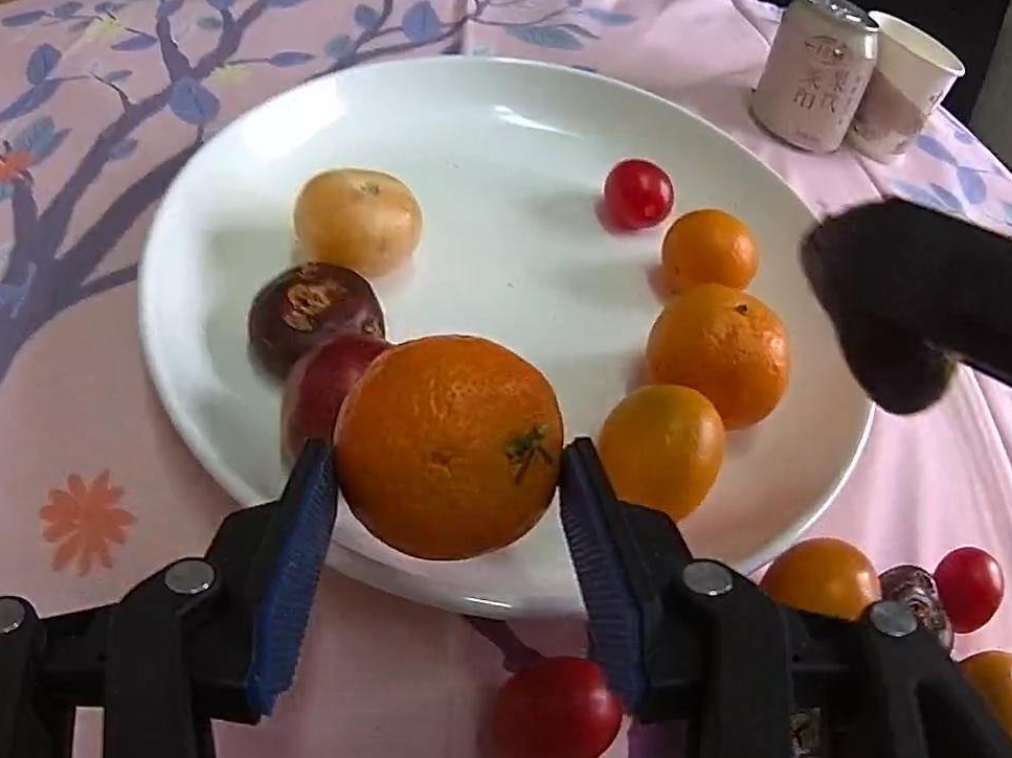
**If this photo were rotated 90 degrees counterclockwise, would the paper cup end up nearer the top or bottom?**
top

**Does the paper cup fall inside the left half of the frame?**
no

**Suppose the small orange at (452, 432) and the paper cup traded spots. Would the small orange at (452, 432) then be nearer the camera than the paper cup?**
no

